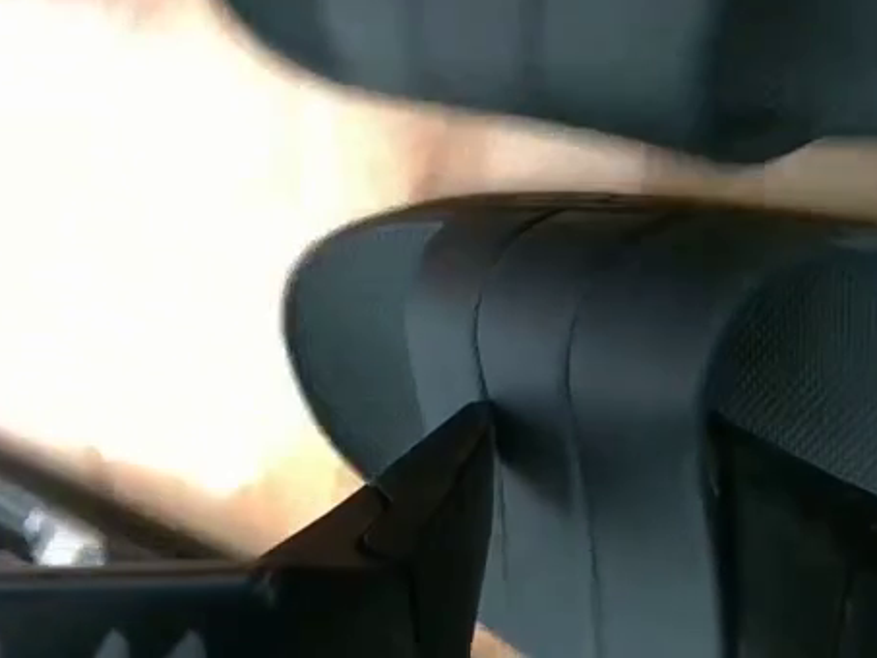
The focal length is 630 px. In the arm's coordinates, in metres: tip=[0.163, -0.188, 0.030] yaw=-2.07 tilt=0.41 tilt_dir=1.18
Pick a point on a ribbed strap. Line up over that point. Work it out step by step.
Ribbed strap: pixel (634, 388)
Where the gripper would land: (579, 425)
Offset right in the image ≈ 0.010 m
Offset up in the image ≈ 0.011 m
Image right, in the arm's axes = (cos(yaw), sin(yaw)) = (cos(-2.07), sin(-2.07)) = (-0.479, -0.878)
Image up, in the arm's axes = (-sin(yaw), cos(yaw)) = (0.878, -0.479)
Move = offset right · image right + offset up · image up = 0.010 · (-0.479, -0.878) + 0.011 · (0.878, -0.479) = (0.005, -0.014) m
Goal = tip + move = (0.163, -0.188) + (0.005, -0.014) = (0.168, -0.202) m
Length of the move = √(0.005² + (-0.014)²) = 0.015 m
Lined up before moving (within 0.02 m)? 0.015 < 0.02, so yes
